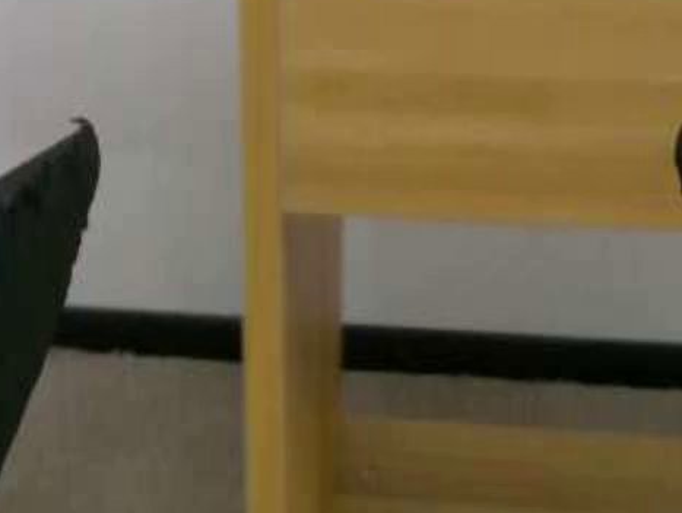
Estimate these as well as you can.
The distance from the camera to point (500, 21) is 10 in.
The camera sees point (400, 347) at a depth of 40 in.
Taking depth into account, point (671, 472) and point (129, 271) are 28 in apart.
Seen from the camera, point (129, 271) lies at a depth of 40 in.
